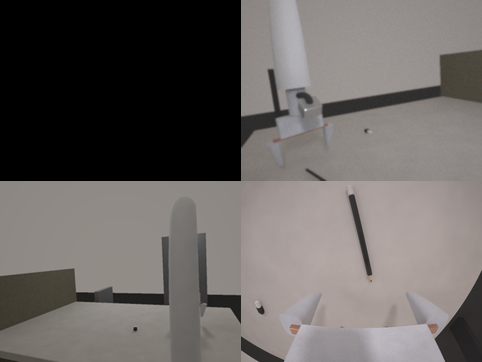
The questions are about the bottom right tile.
Aiming the tool tip at the plug seen at (259, 307) without moving forward requires 0.237m to the left and 0.066m down.
In the camera picture, the vertical way to aim at the pencil seen at (359, 230) is up.
To be level with the pencil seen at (359, 230), the gripper must still advance 0.023m.
